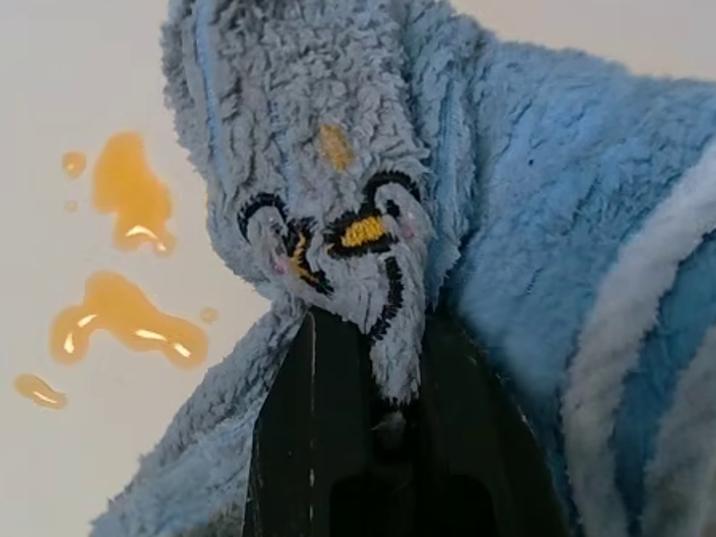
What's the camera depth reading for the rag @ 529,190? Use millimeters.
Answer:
117 mm
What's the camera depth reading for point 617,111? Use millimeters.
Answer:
116 mm
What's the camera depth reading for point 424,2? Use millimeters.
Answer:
122 mm
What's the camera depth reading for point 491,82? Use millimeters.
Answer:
121 mm
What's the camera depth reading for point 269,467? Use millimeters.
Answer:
80 mm
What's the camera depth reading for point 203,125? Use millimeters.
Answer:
110 mm
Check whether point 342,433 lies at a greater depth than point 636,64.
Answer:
nope
